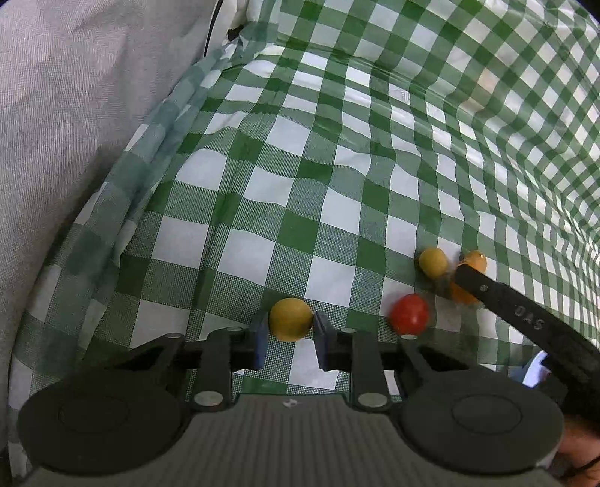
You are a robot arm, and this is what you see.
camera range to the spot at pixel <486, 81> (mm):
285
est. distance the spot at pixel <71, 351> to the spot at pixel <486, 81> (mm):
545
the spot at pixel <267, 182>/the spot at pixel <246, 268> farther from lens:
spot at pixel <267, 182>
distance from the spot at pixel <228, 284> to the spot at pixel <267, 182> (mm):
84
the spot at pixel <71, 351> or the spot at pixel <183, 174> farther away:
spot at pixel <183, 174>
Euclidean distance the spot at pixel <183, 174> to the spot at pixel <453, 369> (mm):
197
